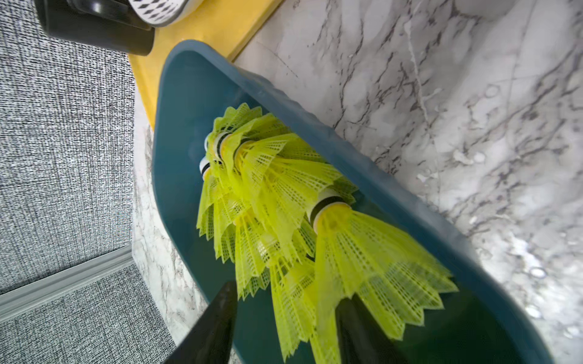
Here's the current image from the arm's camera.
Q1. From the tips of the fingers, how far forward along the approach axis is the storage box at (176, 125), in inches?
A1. 5 inches

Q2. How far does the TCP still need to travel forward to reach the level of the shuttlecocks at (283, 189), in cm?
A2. 4 centimeters

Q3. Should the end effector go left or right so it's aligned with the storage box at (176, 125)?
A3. left

